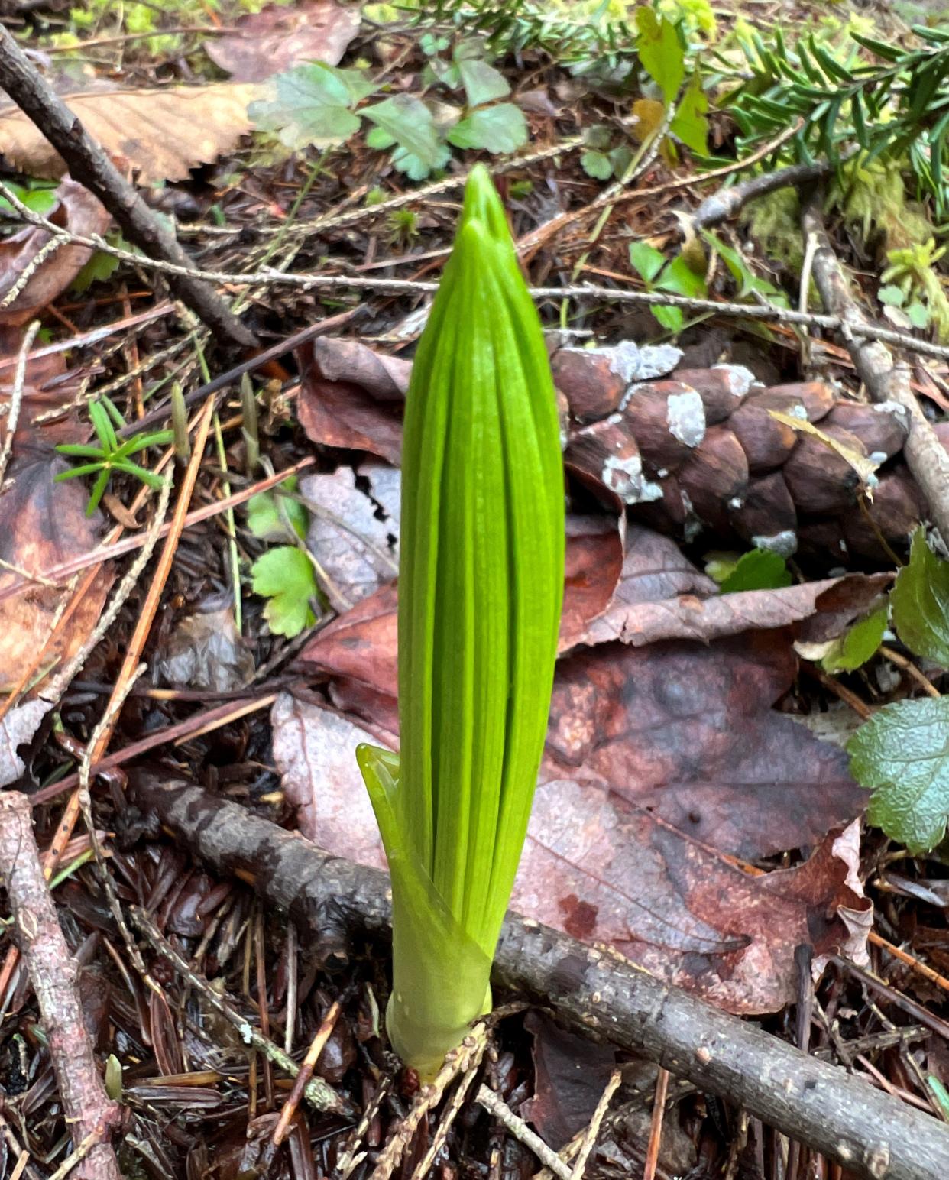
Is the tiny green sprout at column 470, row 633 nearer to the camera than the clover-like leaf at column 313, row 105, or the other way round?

It's the tiny green sprout.

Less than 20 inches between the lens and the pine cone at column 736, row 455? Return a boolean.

true

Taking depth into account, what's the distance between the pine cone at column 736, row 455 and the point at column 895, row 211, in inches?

3.9 inches or so.

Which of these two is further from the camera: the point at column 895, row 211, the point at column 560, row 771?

The more distant is the point at column 895, row 211.

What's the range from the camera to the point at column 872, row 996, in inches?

It's 6.8 inches away.

